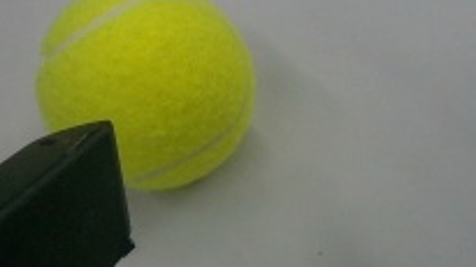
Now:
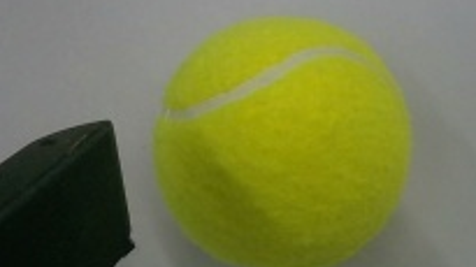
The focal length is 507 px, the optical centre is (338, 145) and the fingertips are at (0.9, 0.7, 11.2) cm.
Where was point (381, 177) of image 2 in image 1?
[217, 81]
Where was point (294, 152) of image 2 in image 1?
[139, 59]
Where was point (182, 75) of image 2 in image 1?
[54, 29]
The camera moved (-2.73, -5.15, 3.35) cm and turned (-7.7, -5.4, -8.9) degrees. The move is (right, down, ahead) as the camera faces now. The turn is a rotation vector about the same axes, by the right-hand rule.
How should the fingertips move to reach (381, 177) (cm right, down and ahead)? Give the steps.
Same point in image 1: (217, 81)
Lens distortion: small
With the camera's turn undone = (217, 81) rotated by (7.7, 5.4, 8.9) degrees = (280, -3)
Disparity in y = -3 - 177 = -180 px
Pixels from centre = -3 - 145 = -148 px
Depth = (focal length * move down - pixels from centre * move ahead) / disparity = (507 * (-5.15) - (-148) * 3.35) / (-180) = (-2611.05 - (-495.8)) / (-180) = -2115.25 / (-180) = 11.8 cm
Right of the camera = (x - centre x) * depth / focal length = (381 - 338) * 11.8 / 507 = 1.0 cm
Down from the camera = (y - centre y) * depth / focal length = (177 - 145) * 11.8 / 507 = 0.7 cm
From the fingertips = (right, down, depth) - fingertips = (1.0, 0.7, 11.8) - (0.9, 0.7, 11.2) = (0.1, 0.0, 0.6) cm
Would closing now pinch that exact spot? yes
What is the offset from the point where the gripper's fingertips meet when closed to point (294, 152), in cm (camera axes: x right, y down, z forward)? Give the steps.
Same point in image 1: (139, 59)
Lens distortion: small
With the camera's turn undone = (139, 59) rotated by (7.7, 5.4, 8.9) degrees = (207, -36)
Disparity in y = -36 - 152 = -188 px
Pixels from centre = -36 - 145 = -181 px
Depth = (focal length * move down - pixels from centre * move ahead) / disparity = (507 * (-5.15) - (-181) * 3.35) / (-188) = (-2611.05 - (-606.35)) / (-188) = -2004.7 / (-188) = 10.7 cm
Right of the camera = (x - centre x) * depth / focal length = (294 - 338) * 10.7 / 507 = -0.9 cm
Down from the camera = (y - centre y) * depth / focal length = (152 - 145) * 10.7 / 507 = 0.1 cm
From the fingertips = (right, down, depth) - fingertips = (-0.9, 0.1, 10.7) - (0.9, 0.7, 11.2) = (-1.8, -0.6, -0.5) cm
Would closing now pinch that exact spot? yes
